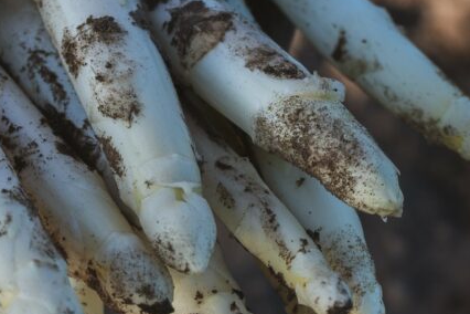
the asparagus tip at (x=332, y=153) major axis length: 4.4 cm
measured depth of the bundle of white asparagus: 45.4 cm
